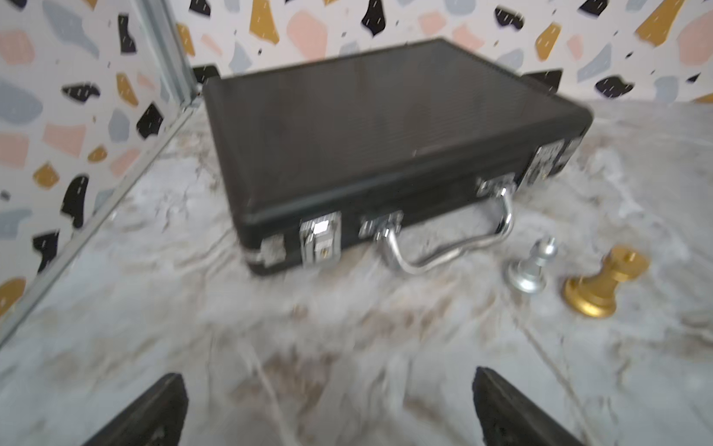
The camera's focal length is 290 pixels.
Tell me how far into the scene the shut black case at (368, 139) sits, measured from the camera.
21.3 cm
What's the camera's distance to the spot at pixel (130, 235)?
22.7 cm
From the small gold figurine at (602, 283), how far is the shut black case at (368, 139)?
17.1 cm
